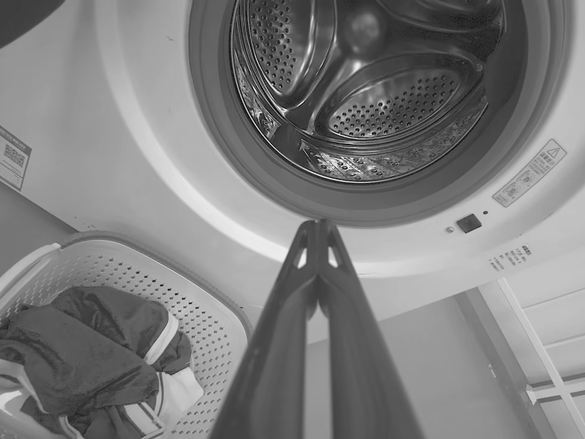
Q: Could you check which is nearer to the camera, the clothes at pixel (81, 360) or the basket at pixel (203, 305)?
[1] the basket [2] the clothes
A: 2
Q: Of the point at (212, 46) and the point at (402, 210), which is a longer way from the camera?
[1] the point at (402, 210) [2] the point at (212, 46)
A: 1
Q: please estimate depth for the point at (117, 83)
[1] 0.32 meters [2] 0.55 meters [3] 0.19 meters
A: 1
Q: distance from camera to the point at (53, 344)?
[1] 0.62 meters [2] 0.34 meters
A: 2
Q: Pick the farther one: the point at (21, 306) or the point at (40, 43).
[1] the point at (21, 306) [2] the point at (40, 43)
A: 1
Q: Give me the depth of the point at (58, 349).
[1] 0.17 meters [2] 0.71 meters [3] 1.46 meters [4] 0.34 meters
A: 4
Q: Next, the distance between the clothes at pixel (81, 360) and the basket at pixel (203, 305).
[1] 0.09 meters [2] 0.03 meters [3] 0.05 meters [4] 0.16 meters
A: 4
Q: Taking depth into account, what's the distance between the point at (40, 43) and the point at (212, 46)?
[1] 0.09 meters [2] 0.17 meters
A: 2
